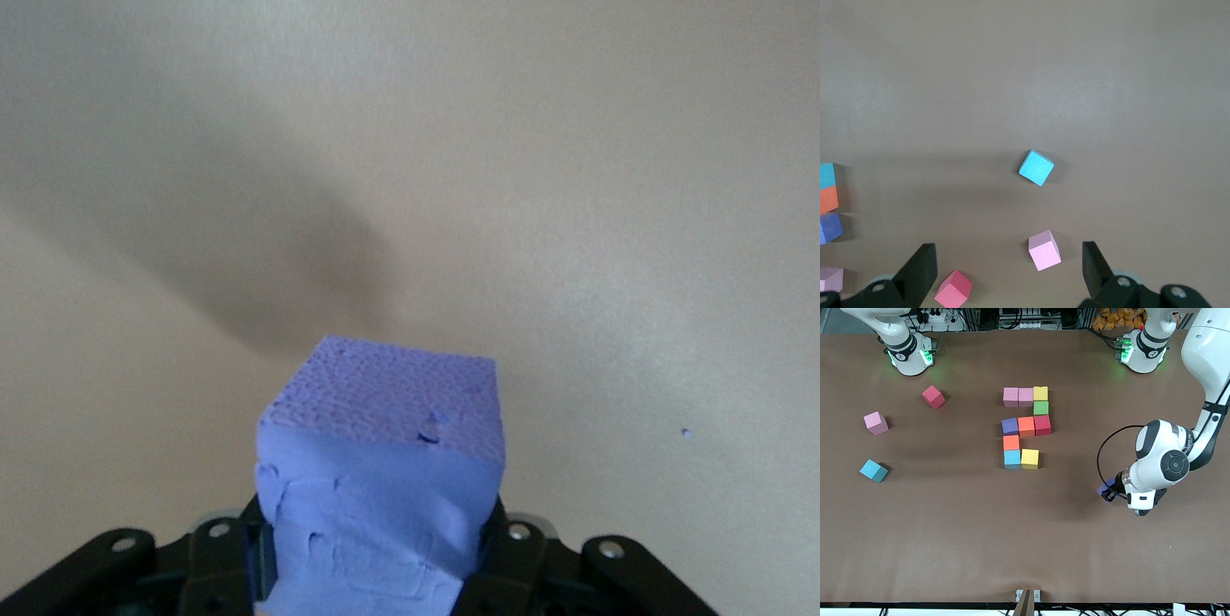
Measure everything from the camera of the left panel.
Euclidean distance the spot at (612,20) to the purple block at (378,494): 212 millimetres
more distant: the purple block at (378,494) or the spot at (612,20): the spot at (612,20)
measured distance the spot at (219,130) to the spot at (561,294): 177 millimetres
